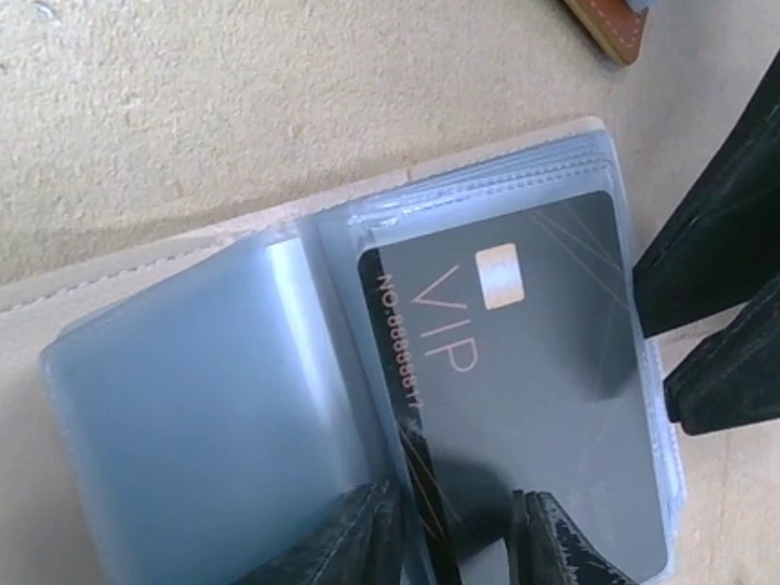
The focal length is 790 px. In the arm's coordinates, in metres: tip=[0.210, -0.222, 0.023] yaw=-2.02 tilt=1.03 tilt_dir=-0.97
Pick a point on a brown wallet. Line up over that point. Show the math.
Brown wallet: at (615, 24)
Spot straight below the gripper: (454, 503)
Offset right in the picture ≈ 0.048 m
Offset up in the picture ≈ 0.106 m
Picture right, in the arm's axes = (cos(yaw), sin(yaw)) = (cos(-2.02), sin(-2.02)) = (-0.434, -0.901)
Picture up, in the arm's axes = (-sin(yaw), cos(yaw)) = (0.901, -0.434)
Move = offset right × picture right + offset up × picture up = 0.048 × (-0.434, -0.901) + 0.106 × (0.901, -0.434) = (0.075, -0.089) m
Goal = tip + move = (0.210, -0.222) + (0.075, -0.089) = (0.285, -0.311) m
Length of the move = √(0.075² + (-0.089)²) = 0.116 m
Lined up before the move (within 0.02 m)? 0.116 ≥ 0.02, so no
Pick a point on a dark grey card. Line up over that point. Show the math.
Dark grey card: at (497, 293)
Spot straight below the gripper: (454, 503)
Offset right in the picture ≈ 0.004 m
Offset up in the picture ≈ 0.040 m
Picture right, in the arm's axes = (cos(yaw), sin(yaw)) = (cos(-2.02), sin(-2.02)) = (-0.434, -0.901)
Picture up, in the arm's axes = (-sin(yaw), cos(yaw)) = (0.901, -0.434)
Move = offset right × picture right + offset up × picture up = 0.004 × (-0.434, -0.901) + 0.040 × (0.901, -0.434) = (0.034, -0.021) m
Goal = tip + move = (0.210, -0.222) + (0.034, -0.021) = (0.244, -0.243) m
Length of the move = √(0.034² + (-0.021)²) = 0.040 m
Lined up before the move (within 0.02 m)? 0.040 ≥ 0.02, so no
